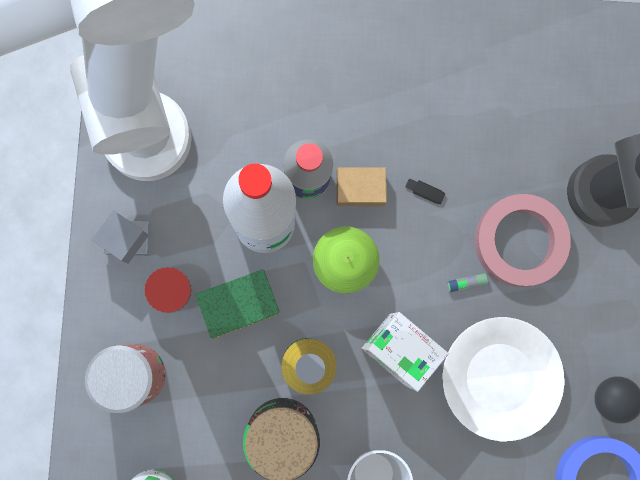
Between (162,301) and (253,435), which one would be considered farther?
(162,301)

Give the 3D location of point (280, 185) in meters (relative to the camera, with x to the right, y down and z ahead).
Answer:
(-0.040, -0.055, 0.847)

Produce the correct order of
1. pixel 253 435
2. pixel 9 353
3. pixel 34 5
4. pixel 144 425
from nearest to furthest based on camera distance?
pixel 34 5 → pixel 253 435 → pixel 144 425 → pixel 9 353

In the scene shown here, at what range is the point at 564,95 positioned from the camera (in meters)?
1.094

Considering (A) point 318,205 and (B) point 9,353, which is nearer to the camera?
(A) point 318,205

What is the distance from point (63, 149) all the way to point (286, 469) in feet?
3.983

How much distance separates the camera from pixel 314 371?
854 mm

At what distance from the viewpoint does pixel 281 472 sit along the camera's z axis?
922mm

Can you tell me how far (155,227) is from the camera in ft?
3.466

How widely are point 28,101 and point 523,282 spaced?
1319mm

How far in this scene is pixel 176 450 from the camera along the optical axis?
1.027 meters

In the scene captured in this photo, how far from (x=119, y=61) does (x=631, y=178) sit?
0.551 m

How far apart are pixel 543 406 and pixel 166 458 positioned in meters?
0.466

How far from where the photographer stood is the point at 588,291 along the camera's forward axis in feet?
3.500

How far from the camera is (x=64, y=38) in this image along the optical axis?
76.20 inches

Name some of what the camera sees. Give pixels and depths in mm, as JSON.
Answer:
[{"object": "can", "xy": [124, 377], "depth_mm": 927}, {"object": "cap", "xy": [167, 290], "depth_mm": 1032}]

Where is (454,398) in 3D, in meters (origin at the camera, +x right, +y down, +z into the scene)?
(0.165, 0.194, 1.030)

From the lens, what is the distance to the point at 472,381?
1.045 meters
